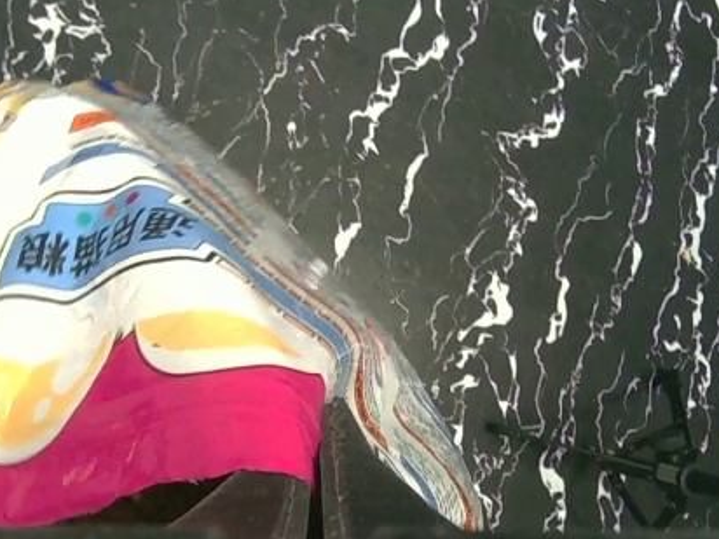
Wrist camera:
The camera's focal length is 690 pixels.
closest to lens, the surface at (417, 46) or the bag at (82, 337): bag at (82, 337)
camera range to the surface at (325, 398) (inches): 5.2
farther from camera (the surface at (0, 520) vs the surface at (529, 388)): surface at (529, 388)
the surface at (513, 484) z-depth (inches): 19.8
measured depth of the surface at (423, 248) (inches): 19.6
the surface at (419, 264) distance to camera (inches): 19.5
